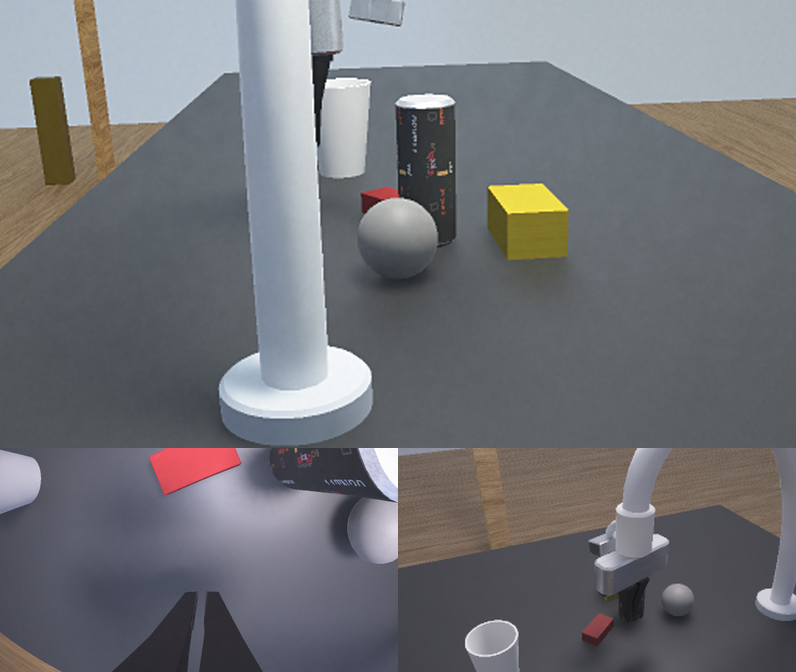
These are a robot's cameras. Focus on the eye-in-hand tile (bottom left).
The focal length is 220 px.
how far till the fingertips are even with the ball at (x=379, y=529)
1.1 in.

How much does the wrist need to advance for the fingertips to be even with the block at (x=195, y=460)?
2.5 in.

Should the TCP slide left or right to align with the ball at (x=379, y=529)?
Right.

